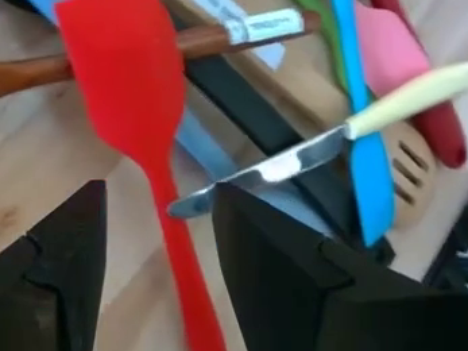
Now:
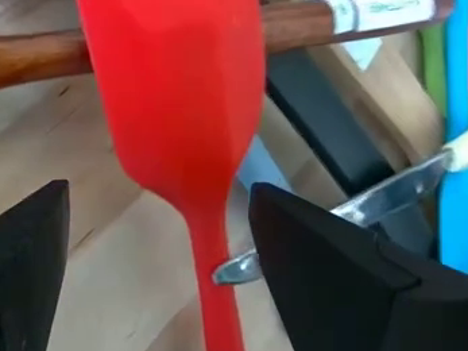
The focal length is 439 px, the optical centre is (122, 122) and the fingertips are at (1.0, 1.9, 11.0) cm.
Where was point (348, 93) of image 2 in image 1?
[263, 84]
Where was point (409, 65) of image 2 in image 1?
[315, 63]
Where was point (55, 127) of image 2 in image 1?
[57, 114]
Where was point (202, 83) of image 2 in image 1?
[140, 77]
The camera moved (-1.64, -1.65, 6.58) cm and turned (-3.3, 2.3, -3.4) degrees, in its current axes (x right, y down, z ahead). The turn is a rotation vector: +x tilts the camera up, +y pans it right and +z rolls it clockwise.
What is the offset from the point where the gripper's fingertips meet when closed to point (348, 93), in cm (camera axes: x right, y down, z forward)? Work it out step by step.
Match in image 1: (263, 84)
Lens distortion: small
Without the rotation = (263, 84) rotated by (3.3, -2.3, 3.4) degrees = (247, 67)
Disparity in x = 247 - 348 = -101 px
Pixels from centre = 247 - 122 = 125 px
Depth = (focal length * move right - pixels from centre * move ahead) / disparity = (439 * (-1.64) - 125 * 6.58) / (-101) = (-719.96 - 822.5) / (-101) = -1542.46 / (-101) = 15.3 cm
Right of the camera = (x - centre x) * depth / focal length = (348 - 122) * 15.3 / 439 = 7.9 cm
Down from the camera = (y - centre y) * depth / focal length = (93 - 122) * 15.3 / 439 = -1.0 cm
Offset = (right, down, depth) - fingertips = (7.9, -1.0, 15.3) - (1.0, 1.9, 11.0) = (6.9, -2.9, 4.3) cm
Between the fingers? no
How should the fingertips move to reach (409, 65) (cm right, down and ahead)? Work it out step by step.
Match in image 1: (315, 63)
Lens distortion: small
Without the rotation = (315, 63) rotated by (3.3, -2.3, 3.4) degrees = (300, 49)
Disparity in x = 300 - 409 = -109 px
Pixels from centre = 300 - 122 = 178 px
Depth = (focal length * move right - pixels from centre * move ahead) / disparity = (439 * (-1.64) - 178 * 6.58) / (-109) = (-719.96 - 1171.24) / (-109) = -1891.2 / (-109) = 17.4 cm
Right of the camera ≈ 11.6 cm
Down from the camera ≈ -2.3 cm
Offset = (right, down, depth) - fingertips = (11.6, -2.3, 17.4) - (1.0, 1.9, 11.0) = (10.6, -4.2, 6.4) cm
Between the fingers? no
